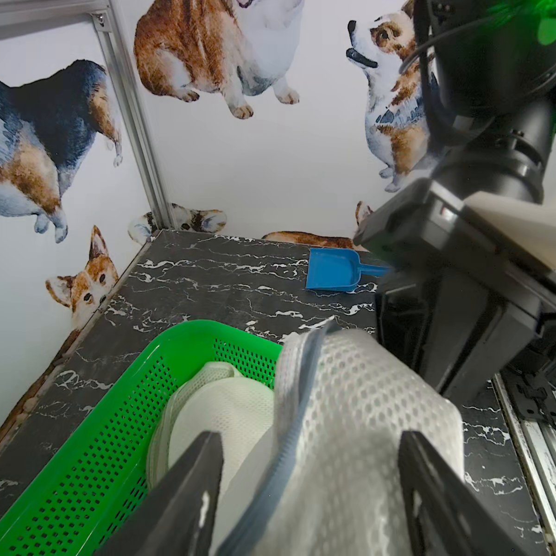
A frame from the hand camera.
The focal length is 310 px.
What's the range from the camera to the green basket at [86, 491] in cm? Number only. 34.5
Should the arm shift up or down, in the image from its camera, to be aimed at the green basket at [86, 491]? down
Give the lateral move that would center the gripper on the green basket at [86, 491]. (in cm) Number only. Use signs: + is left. +25.1
